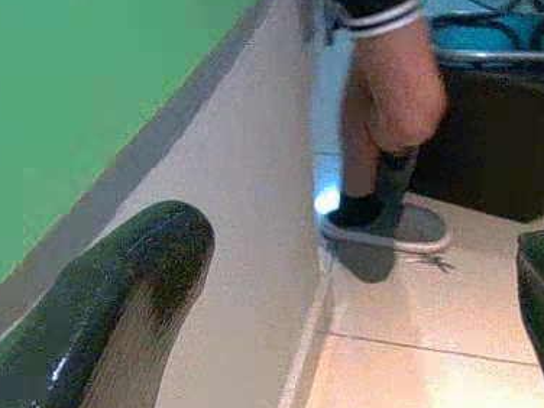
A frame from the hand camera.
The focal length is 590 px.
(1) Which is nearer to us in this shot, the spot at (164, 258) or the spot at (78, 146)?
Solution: The spot at (164, 258)
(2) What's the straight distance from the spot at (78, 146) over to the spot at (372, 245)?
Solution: 86.9 centimeters
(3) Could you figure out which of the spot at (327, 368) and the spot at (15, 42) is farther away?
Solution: The spot at (327, 368)
